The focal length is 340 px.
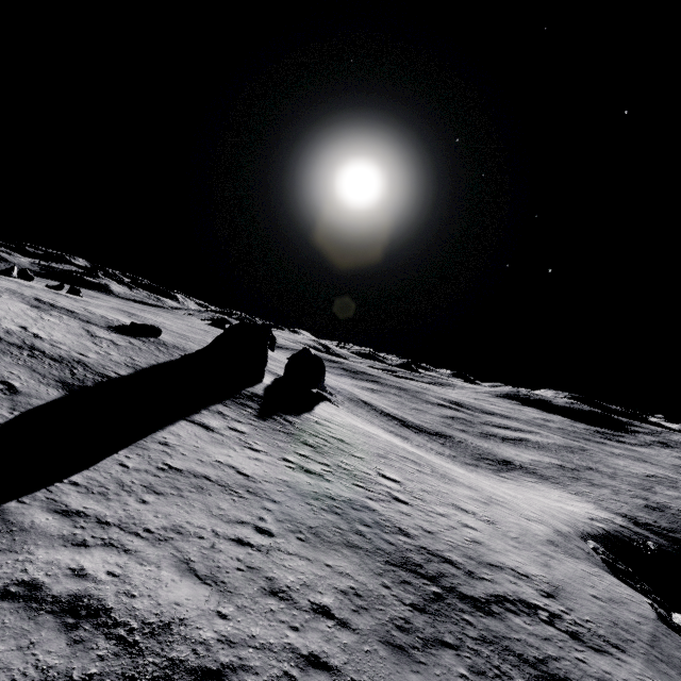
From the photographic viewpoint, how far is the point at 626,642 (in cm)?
1230

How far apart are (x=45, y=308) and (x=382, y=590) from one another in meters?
38.0

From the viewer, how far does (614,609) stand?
567 inches

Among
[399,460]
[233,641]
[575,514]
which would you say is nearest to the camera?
[233,641]

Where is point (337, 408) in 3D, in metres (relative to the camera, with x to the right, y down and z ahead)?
(-0.37, 9.44, 47.56)

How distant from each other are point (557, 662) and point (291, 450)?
13991 millimetres

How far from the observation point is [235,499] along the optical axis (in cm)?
1302

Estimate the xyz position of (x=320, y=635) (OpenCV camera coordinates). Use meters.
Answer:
(-0.48, 7.26, 8.37)

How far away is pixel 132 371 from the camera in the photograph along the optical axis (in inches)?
947

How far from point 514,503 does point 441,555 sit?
18.8 metres

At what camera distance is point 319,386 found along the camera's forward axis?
161 ft

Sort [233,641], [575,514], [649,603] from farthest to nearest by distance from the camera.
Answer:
[575,514] > [649,603] > [233,641]

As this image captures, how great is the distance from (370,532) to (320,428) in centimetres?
1434

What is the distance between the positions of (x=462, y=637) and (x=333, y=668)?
175 inches

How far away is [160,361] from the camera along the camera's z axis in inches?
1153

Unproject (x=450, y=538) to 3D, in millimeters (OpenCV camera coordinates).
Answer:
(5033, 9070, 15562)

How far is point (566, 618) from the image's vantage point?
1245cm

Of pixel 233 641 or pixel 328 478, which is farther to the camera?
pixel 328 478

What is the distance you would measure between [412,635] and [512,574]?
7481 millimetres

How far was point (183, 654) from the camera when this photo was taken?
6867 millimetres

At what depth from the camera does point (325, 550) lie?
11.7m

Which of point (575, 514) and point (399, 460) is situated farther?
point (575, 514)

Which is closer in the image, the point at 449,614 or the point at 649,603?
the point at 449,614
